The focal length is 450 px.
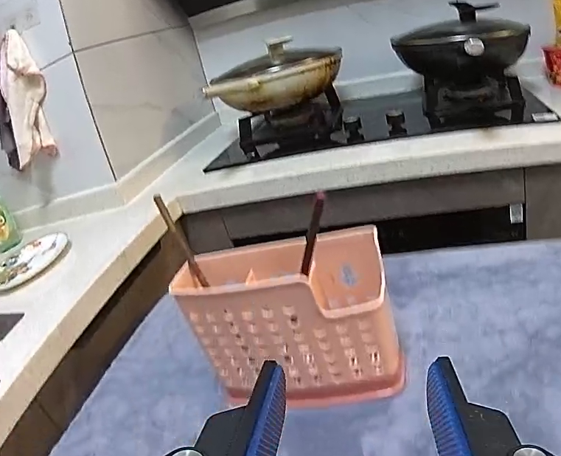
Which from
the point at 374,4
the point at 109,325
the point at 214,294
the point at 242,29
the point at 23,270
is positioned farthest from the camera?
the point at 242,29

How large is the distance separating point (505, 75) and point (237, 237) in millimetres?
679

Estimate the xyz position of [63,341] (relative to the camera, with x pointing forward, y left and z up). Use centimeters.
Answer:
(58.5, 31.4, -15.2)

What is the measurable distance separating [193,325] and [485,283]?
0.330m

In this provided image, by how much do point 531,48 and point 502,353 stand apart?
1.086 m

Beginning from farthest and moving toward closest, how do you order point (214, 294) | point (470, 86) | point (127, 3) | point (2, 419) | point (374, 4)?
point (374, 4)
point (127, 3)
point (470, 86)
point (2, 419)
point (214, 294)

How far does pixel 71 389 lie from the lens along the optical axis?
1.948ft

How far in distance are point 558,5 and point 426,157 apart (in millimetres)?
747

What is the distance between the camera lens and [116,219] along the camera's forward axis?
903mm

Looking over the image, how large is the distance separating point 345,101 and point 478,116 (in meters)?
0.482

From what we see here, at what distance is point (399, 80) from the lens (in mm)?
1239

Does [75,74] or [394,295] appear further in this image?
[75,74]

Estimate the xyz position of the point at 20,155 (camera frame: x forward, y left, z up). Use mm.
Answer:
(890, 584, 167)

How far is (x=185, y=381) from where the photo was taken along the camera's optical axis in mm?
507

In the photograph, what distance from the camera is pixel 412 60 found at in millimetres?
921

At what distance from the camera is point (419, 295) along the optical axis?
51.4cm

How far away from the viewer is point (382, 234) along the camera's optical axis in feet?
2.845

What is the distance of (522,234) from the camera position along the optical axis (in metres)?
0.788

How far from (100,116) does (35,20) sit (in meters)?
0.278

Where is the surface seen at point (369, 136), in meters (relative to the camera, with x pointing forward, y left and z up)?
(0.916, -0.179, 0.189)

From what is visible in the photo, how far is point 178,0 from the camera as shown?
1.198 m

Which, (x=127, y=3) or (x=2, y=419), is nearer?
(x=2, y=419)
